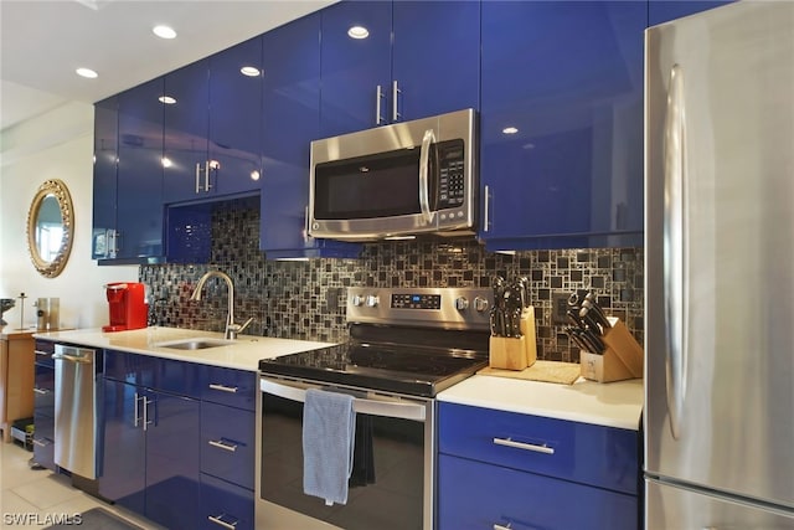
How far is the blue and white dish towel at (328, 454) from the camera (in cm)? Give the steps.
Opposite edges: (331, 391), (325, 504)
Real span: about 37.2 cm
Apparent span = sqrt((331 - 325)^2 + (504 - 391)^2) = 113 px
Focal length: about 460 px
Depth = focal length * real span / apparent span = 460 * 37.2 / 113 = 151.4 cm
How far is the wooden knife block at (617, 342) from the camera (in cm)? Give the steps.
Opposite edges: (611, 316), (611, 382)
Real span: about 21.6 cm
Apparent span = 382 - 316 = 66 px
Depth = focal length * real span / apparent span = 460 * 21.6 / 66 = 150.5 cm
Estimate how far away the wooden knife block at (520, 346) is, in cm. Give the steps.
Opposite edges: (524, 308), (524, 370)
Real span: about 22.1 cm
Apparent span = 370 - 308 = 62 px
Depth = focal length * real span / apparent span = 460 * 22.1 / 62 = 164.0 cm
